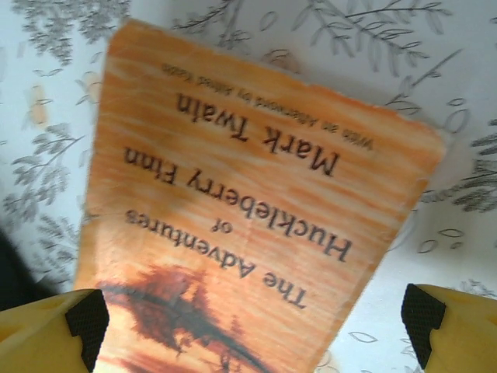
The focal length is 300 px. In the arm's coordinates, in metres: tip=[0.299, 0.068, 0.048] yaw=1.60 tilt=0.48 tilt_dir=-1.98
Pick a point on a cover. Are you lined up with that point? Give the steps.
Cover: at (256, 202)
Spot straight below the gripper: (272, 277)
Error right in the image ≈ -0.004 m
Error up in the image ≈ 0.028 m
Image right, in the arm's axes = (cos(yaw), sin(yaw)) = (cos(1.60), sin(1.60)) = (-0.029, 1.000)
Image up, in the arm's axes = (-sin(yaw), cos(yaw)) = (-1.000, -0.029)
Move = error right × image right + error up × image up = -0.004 × (-0.029, 1.000) + 0.028 × (-1.000, -0.029) = (-0.028, -0.005) m
New position = tip + move = (0.299, 0.068) + (-0.028, -0.005) = (0.271, 0.063) m
Distance to move = √((-0.028)² + (-0.005)²) = 0.028 m
Lined up (within 0.02 m)? 0.028 ≥ 0.02, so no
